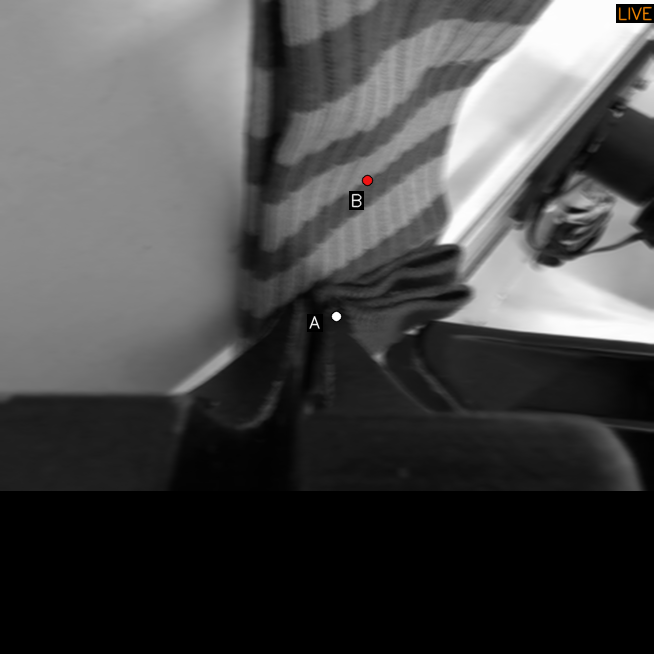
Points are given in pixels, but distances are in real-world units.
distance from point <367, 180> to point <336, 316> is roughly 3 centimeters
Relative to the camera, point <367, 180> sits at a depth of 13 centimeters.
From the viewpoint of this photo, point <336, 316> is 12 centimeters away.
